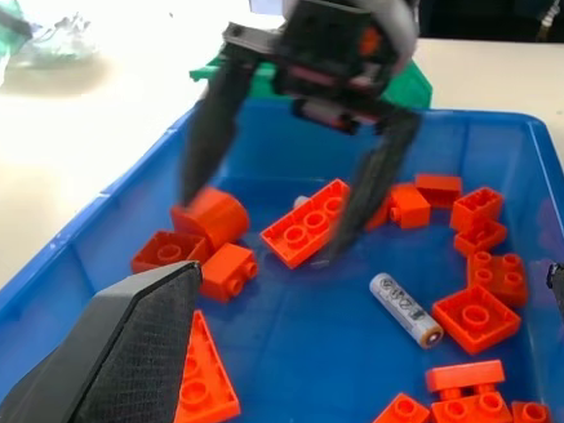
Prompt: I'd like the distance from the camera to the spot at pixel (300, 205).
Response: About 31.2 cm

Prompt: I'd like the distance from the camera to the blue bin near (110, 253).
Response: About 26.2 cm

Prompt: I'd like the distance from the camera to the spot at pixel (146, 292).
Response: About 8.1 cm

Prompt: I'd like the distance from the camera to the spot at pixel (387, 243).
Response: About 30.7 cm

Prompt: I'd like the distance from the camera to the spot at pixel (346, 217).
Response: About 25.1 cm

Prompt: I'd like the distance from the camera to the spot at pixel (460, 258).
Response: About 29.0 cm

